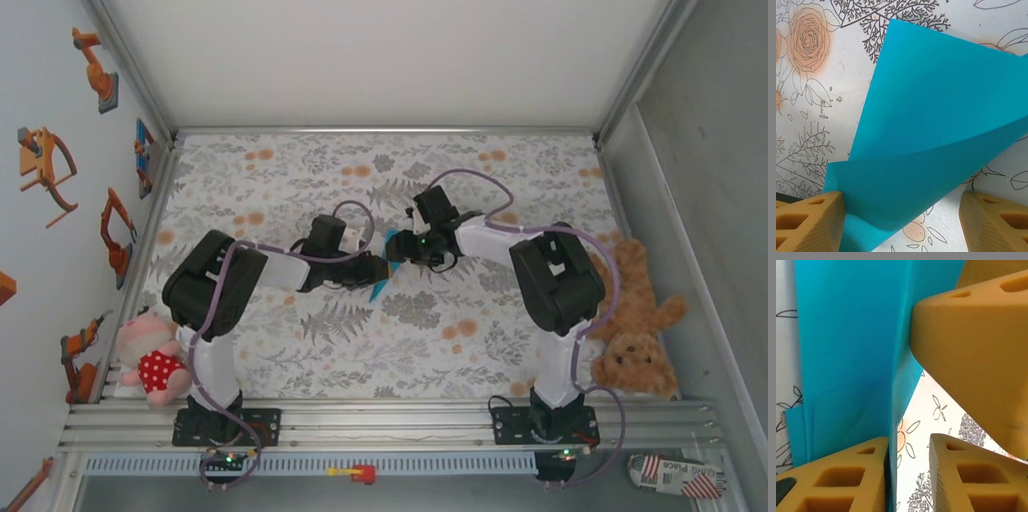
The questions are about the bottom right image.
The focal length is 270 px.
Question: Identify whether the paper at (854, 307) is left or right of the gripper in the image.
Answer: left

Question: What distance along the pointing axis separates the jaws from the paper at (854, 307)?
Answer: 0.4 in

